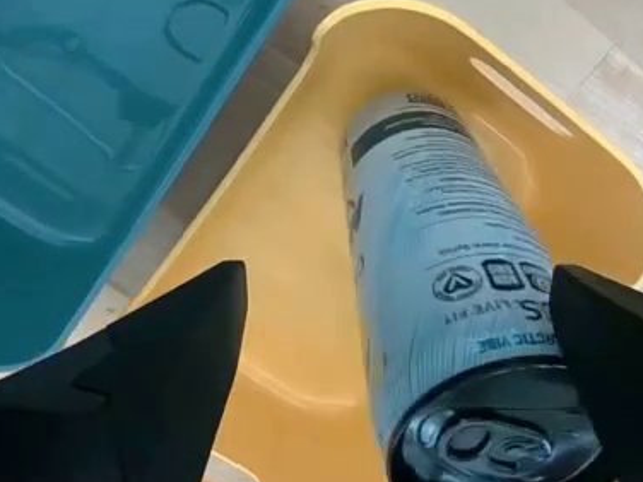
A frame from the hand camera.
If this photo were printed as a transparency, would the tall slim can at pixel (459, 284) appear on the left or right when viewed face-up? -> Right.
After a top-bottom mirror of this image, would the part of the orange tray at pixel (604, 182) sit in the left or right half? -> Right.
